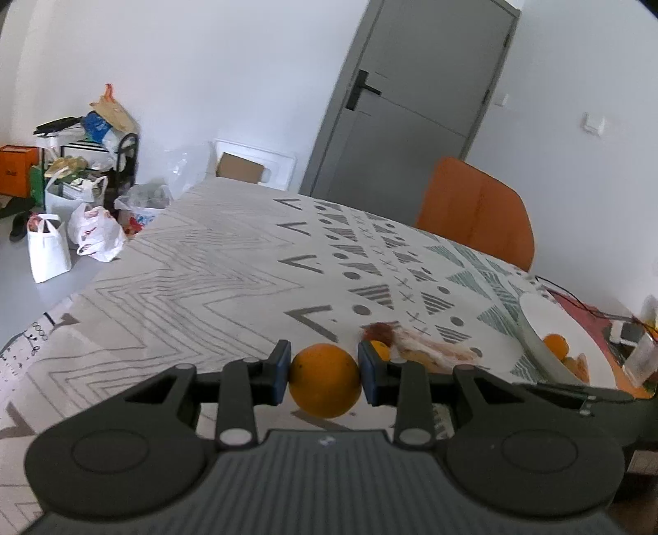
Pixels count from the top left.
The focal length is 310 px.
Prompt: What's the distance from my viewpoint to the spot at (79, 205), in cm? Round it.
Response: 106 centimetres

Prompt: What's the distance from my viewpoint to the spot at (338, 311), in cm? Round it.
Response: 27 centimetres

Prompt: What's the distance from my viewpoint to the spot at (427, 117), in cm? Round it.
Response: 153 centimetres

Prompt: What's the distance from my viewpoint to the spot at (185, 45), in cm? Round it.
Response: 115 centimetres

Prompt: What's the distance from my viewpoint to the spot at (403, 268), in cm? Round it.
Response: 38 centimetres

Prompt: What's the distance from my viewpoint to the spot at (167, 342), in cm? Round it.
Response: 18 centimetres

